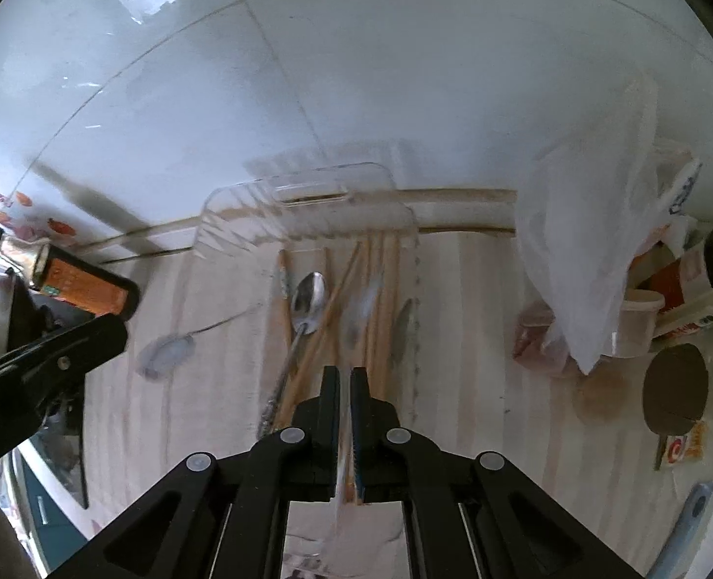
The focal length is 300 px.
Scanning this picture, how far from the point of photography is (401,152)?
195 millimetres

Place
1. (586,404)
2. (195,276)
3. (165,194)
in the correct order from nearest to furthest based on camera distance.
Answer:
(586,404) → (165,194) → (195,276)

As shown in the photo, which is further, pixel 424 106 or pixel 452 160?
pixel 452 160

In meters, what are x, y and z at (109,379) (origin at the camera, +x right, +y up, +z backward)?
(-0.346, -0.124, -0.307)

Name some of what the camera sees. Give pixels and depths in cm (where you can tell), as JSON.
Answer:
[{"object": "clear plastic tray", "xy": [392, 199]}, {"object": "wooden chopsticks", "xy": [386, 290], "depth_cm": 25.9}, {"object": "metal spoon", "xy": [309, 304], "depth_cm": 27.1}]

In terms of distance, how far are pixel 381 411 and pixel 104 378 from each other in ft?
1.450

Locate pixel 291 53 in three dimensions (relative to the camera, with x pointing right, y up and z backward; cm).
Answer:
(-3.2, 12.3, -11.9)

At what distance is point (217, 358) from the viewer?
27.8 centimetres

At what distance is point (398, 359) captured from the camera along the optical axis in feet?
0.789

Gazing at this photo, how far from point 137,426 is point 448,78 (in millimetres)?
454

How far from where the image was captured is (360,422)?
0.274 feet

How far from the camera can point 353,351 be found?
0.250m

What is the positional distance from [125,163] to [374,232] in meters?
0.242

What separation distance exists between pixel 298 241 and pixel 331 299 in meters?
0.072

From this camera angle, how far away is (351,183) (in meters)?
0.232

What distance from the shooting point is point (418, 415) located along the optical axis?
22.4cm

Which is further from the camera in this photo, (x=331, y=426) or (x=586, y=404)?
(x=586, y=404)

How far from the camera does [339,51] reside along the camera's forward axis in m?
0.118
